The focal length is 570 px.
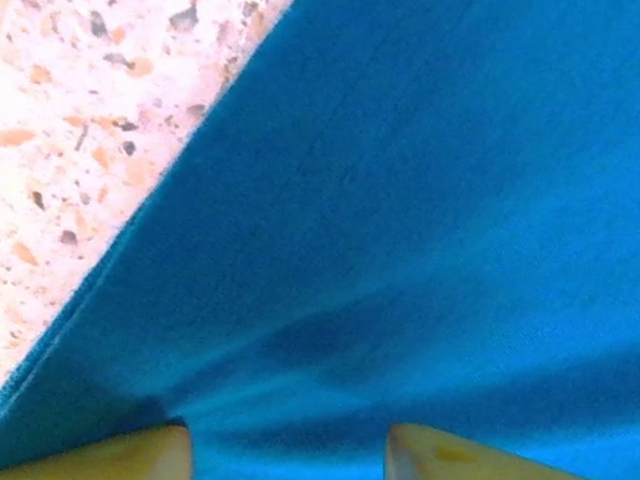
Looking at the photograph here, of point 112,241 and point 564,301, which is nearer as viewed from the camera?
point 112,241

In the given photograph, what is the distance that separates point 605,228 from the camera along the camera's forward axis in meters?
0.101

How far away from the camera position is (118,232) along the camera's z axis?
0.232ft

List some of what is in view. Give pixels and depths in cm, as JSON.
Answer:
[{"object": "blue t-shirt", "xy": [493, 185], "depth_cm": 8.7}]

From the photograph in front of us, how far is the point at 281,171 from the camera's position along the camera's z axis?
0.075 meters

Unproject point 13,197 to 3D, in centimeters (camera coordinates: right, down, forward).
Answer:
(-3.6, -0.5, 6.4)

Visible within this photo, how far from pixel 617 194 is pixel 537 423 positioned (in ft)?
0.176

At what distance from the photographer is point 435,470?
0.074 meters

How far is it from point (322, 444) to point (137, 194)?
58 mm

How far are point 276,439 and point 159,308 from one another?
0.118 feet

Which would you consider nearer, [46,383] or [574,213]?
[46,383]

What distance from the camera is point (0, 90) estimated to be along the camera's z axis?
0.192 ft

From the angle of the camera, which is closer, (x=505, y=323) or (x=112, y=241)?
(x=112, y=241)

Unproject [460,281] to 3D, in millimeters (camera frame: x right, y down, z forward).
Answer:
(23, 7, 95)

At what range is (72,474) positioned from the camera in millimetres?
69

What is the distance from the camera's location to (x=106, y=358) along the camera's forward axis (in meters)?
0.076

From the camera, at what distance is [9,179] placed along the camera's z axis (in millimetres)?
63
